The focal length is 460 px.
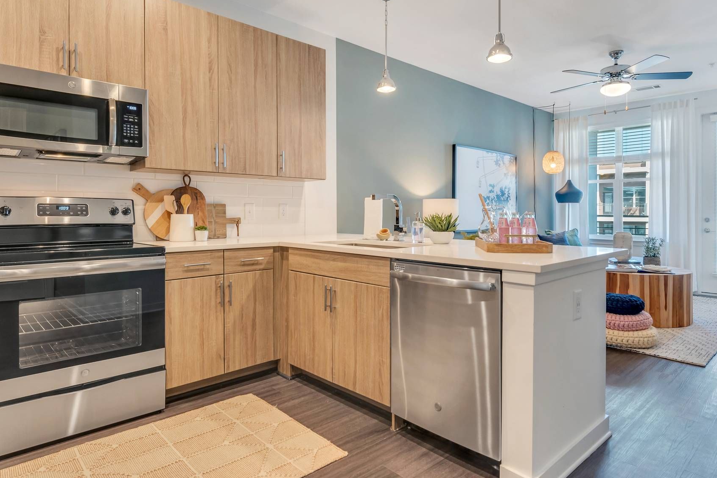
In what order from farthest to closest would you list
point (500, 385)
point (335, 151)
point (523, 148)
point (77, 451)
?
point (523, 148) > point (335, 151) > point (77, 451) > point (500, 385)

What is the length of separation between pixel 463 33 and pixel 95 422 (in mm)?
3831

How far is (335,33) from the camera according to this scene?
4.00 metres

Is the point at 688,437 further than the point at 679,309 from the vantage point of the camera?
No

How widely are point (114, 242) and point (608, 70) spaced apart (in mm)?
4490

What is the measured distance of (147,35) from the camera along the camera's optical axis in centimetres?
274

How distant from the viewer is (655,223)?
6235 millimetres

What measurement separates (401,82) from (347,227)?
1.66 m

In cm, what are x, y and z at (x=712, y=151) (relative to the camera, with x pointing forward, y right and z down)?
(586, 464, -115)

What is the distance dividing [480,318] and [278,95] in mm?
2253

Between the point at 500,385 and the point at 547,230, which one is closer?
the point at 500,385

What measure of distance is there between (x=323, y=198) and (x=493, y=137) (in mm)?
3044

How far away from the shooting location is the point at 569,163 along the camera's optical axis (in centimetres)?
703

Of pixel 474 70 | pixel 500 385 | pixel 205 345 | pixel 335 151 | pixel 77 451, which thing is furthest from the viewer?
pixel 474 70

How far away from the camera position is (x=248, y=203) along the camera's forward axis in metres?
3.59

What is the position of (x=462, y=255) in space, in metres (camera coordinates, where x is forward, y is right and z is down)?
(2.08, 0.47, 0.07)

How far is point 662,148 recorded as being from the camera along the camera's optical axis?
612cm

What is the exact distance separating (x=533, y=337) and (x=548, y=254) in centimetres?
48

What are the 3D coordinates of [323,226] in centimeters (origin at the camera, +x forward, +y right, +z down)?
(410, -31, -12)

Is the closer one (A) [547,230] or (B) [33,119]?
(B) [33,119]

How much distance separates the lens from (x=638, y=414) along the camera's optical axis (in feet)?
8.55

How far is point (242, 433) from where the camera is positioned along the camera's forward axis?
2.43 m

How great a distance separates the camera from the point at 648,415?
2.57m
